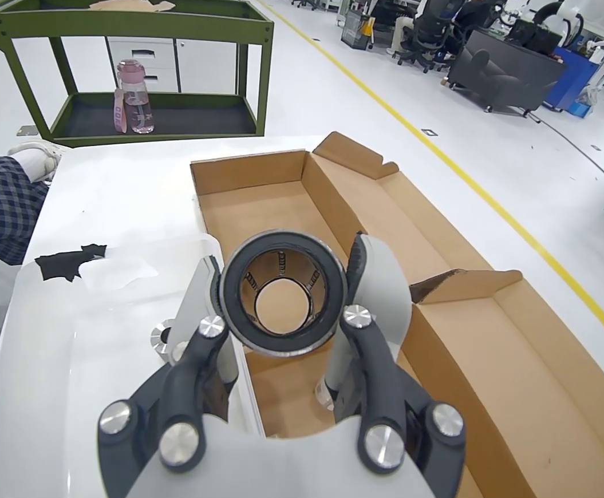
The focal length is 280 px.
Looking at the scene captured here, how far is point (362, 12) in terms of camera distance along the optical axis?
400.3 centimetres

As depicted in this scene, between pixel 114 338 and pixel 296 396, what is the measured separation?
0.23 m

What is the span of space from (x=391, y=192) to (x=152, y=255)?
0.49 metres

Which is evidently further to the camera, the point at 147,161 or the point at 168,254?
the point at 147,161

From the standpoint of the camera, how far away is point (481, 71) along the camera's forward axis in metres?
3.10

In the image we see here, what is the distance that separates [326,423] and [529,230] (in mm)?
2002

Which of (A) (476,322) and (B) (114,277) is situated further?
(A) (476,322)

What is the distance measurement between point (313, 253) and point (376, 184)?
20.98 inches

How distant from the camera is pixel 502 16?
3.36 m

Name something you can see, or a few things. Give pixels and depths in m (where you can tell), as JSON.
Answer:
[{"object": "green cart", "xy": [109, 68]}, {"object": "black-rimmed metal bearing sleeve", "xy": [284, 300], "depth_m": 0.365}]

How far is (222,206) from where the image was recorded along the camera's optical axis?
474 mm

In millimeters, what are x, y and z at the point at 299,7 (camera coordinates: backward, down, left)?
(-5137, -4582, 76)

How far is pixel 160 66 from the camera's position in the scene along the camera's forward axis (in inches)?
62.86

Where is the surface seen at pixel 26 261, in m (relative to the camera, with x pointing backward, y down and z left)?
(-0.358, 0.018, 0.397)

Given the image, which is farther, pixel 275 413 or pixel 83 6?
pixel 83 6

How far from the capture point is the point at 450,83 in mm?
3507

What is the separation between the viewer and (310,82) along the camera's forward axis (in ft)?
8.78

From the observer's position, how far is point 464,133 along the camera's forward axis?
2585 mm
